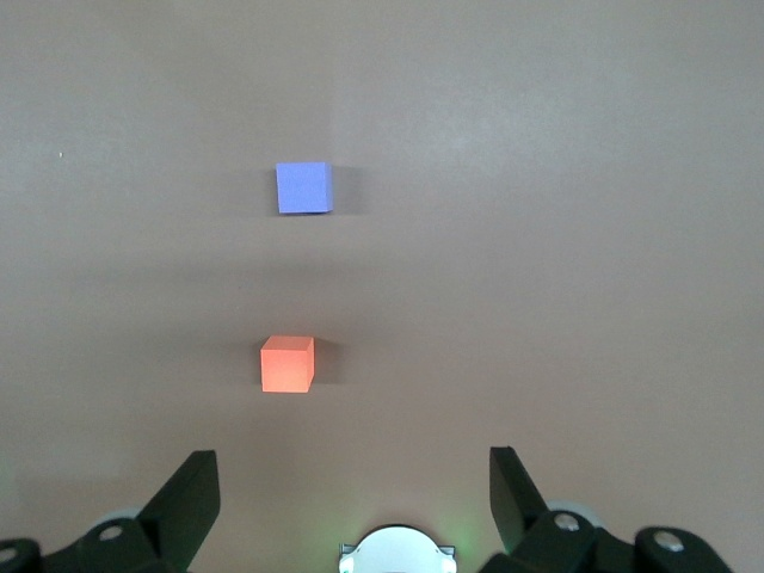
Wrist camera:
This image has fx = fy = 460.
In this image, is the blue block at column 303, row 184 narrower than 4 cm?
nope
In this image, is the orange block at column 288, row 358 narrower than 10 cm?
yep
So how far away from us is the orange block at column 288, row 358 in this picture? Use centimetres.
61.2
